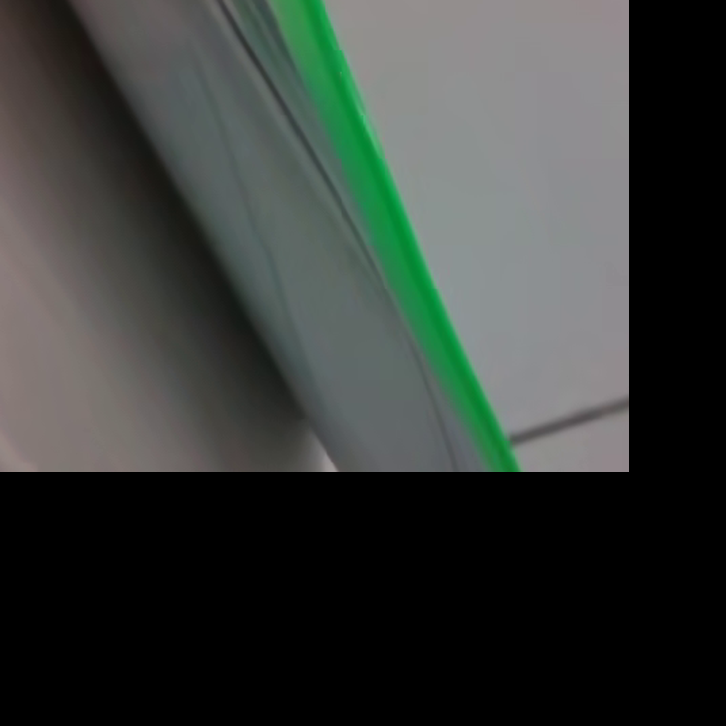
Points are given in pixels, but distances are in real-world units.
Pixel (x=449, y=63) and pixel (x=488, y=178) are 6.1 cm apart.
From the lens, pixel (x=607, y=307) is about 40.1 cm away.
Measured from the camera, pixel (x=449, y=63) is 40.3 cm away.
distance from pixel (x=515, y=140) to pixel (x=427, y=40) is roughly 6.7 cm
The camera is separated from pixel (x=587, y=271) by 40.5 cm.
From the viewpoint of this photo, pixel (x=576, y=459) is 40.0 cm away.
